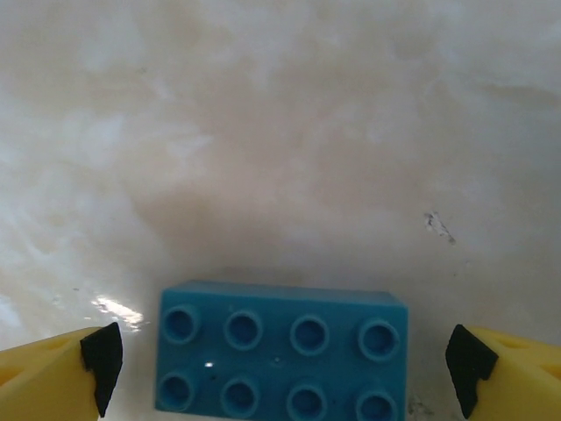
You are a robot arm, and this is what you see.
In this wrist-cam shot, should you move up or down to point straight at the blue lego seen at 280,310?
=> up
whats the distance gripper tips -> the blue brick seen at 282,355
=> roughly 0.9 cm
